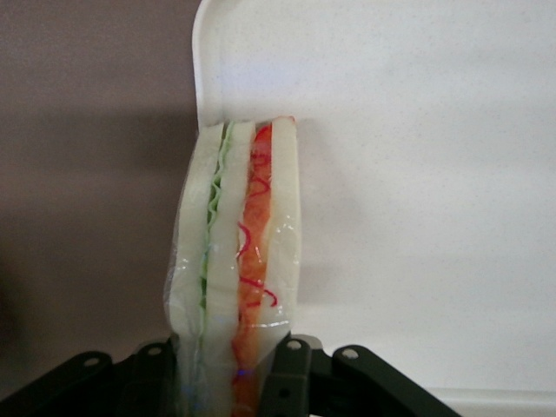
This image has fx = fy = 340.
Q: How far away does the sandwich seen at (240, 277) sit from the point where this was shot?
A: Somewhere near 11.7 centimetres.
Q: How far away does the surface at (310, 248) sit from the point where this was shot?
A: Somewhere near 20.1 centimetres.
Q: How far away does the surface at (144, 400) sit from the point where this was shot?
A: Somewhere near 8.5 centimetres.
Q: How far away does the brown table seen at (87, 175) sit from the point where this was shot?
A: Somewhere near 19.3 centimetres.
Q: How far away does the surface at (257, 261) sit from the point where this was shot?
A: Somewhere near 11.9 centimetres.
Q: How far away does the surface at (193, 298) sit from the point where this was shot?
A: Somewhere near 11.6 centimetres.
